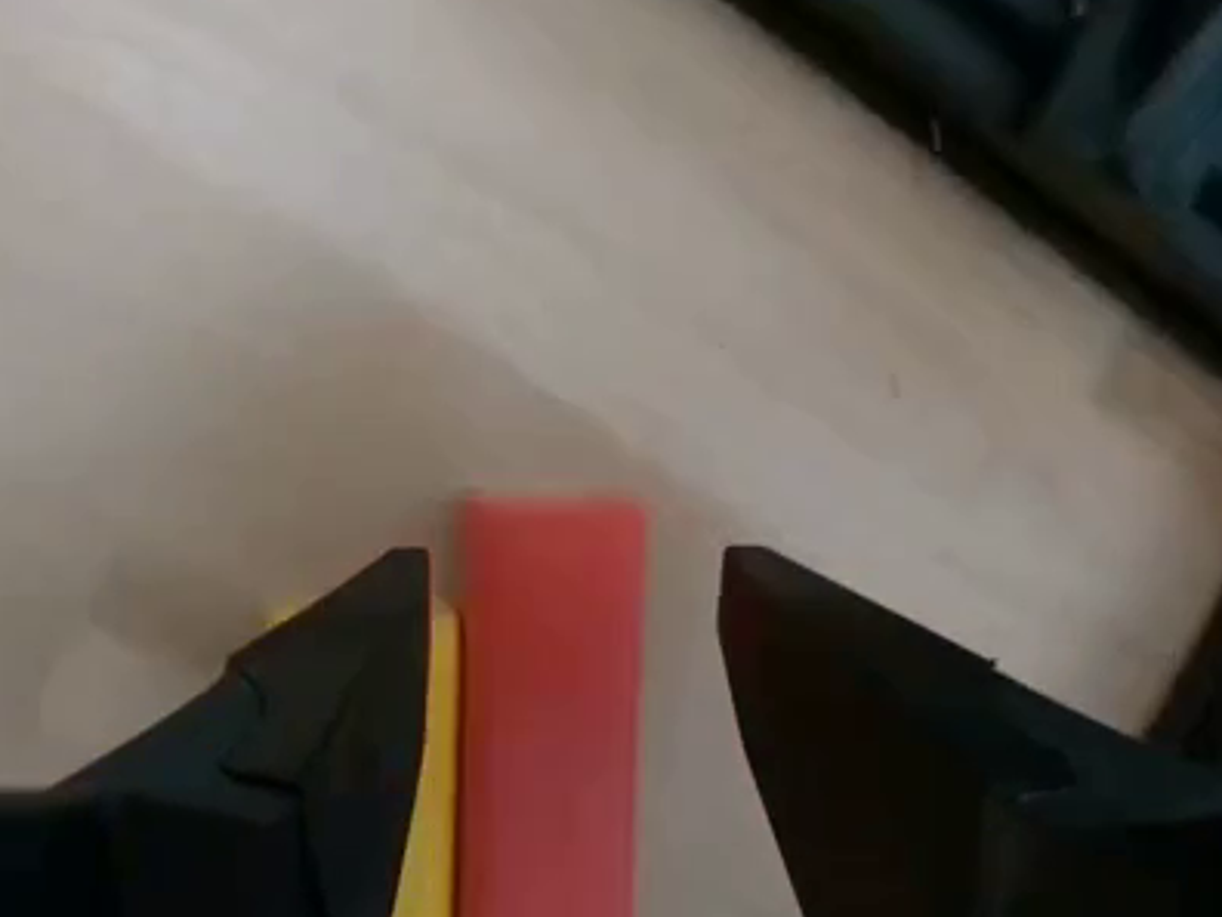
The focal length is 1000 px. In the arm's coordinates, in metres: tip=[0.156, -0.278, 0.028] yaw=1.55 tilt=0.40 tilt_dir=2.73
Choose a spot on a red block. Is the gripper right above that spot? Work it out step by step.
Red block: pixel (550, 690)
Where the gripper would land: (535, 551)
Error right in the image: about 0.002 m
Error up in the image: about -0.019 m
Image right, in the arm's axes = (cos(yaw), sin(yaw)) = (cos(1.55), sin(1.55)) = (0.021, 1.000)
Image up, in the arm's axes = (-sin(yaw), cos(yaw)) = (-1.000, 0.021)
Move = error right * image right + error up * image up = 0.002 * (0.021, 1.000) + (-0.019) * (-1.000, 0.021) = (0.019, 0.002) m
Goal = tip + move = (0.156, -0.278) + (0.019, 0.002) = (0.175, -0.276) m
Distance to move = sqrt(0.019^2 + 0.002^2) = 0.019 m
Lined up (within 0.02 m)? 0.019 < 0.02, so yes
